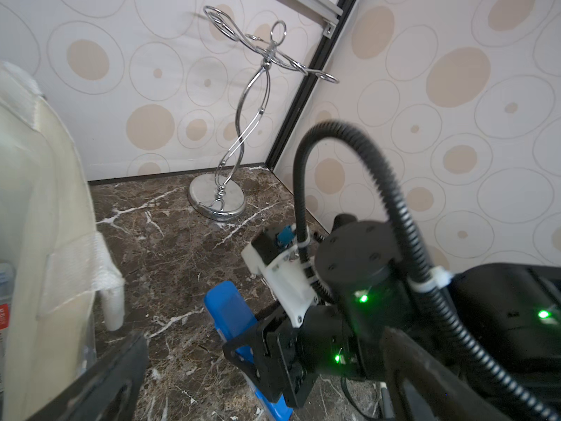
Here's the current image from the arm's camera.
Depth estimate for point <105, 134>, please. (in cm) 44.8 centimetres or so.
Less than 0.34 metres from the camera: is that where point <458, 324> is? yes
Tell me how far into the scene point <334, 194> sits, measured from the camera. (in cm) Roughly 75.0 centimetres.
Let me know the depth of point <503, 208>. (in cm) It's 51.2 centimetres away.
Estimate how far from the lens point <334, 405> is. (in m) Maybe 0.382 metres.
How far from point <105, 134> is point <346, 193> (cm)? About 62.1 centimetres, straight-line.
